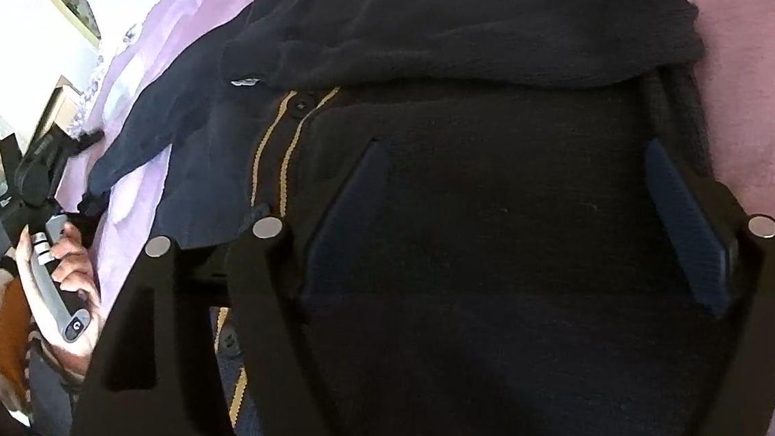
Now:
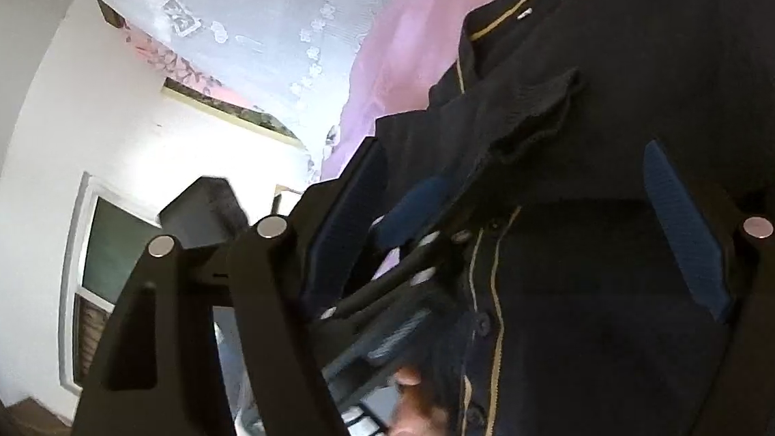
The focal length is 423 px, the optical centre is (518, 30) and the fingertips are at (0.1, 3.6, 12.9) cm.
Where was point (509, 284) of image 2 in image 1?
[306, 169]
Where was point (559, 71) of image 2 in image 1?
out of view
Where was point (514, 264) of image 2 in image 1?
[314, 145]
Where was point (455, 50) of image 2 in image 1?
out of view
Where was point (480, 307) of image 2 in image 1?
[259, 199]
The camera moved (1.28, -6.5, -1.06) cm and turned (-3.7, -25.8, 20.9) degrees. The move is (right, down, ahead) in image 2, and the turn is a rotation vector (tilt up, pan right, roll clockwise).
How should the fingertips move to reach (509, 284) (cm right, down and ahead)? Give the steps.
In image 1: (306, 169)
Lens distortion: too large to triangulate
Depth by eye ≈ 18.0 cm
Right of the camera ≈ -0.4 cm
Down from the camera ≈ 12.5 cm
Offset = (right, down, depth) − fingertips = (-0.4, 12.5, 18.0) − (0.1, 3.6, 12.9) = (-0.5, 8.9, 5.1) cm
Between the fingers? no
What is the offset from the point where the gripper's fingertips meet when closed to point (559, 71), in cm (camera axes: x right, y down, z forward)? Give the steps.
In image 1: out of view, so can't triangulate
Depth by eye ≈ 21.2 cm
Right of the camera = (x − centre x) × depth / focal length = (559 − 518) × 21.2 / 423 = 2.1 cm
Down from the camera = (y − centre y) × depth / focal length = (71 − 30) × 21.2 / 423 = 2.1 cm
Offset = (right, down, depth) − fingertips = (2.1, 2.1, 21.2) − (0.1, 3.6, 12.9) = (2.0, -1.5, 8.3) cm
Between the fingers? no
